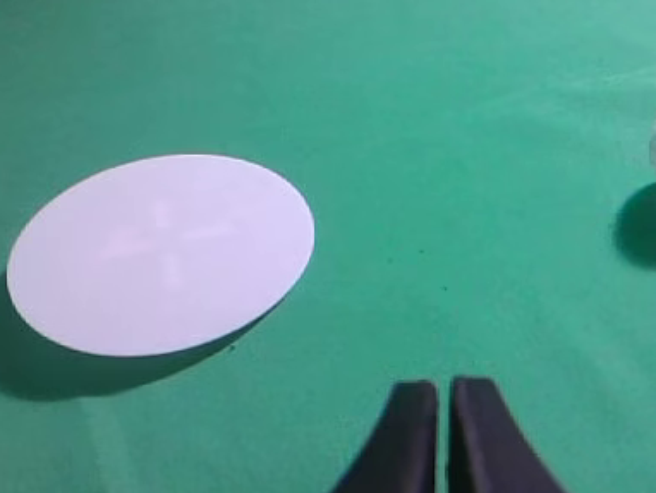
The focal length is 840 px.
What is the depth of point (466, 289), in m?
0.315
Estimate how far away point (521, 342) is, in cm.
29.2
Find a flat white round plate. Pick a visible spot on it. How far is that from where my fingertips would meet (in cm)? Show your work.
Where the fingertips would meet: at (447, 445), depth ~ 12.0 cm
Flat white round plate: at (158, 253), depth ~ 34.6 cm
Forward = object depth - fingertip depth = 34.6 - 12.0 = 22.6 cm
Right of the fingertips ~ -11.4 cm
Down from the fingertips ~ -1.9 cm
Total distance = sqrt(forward**2 + right**2 + down**2) = sqrt(22.6**2 + (-11.4)**2 + (-1.9)**2) = 25.4 cm
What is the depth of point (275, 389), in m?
0.292
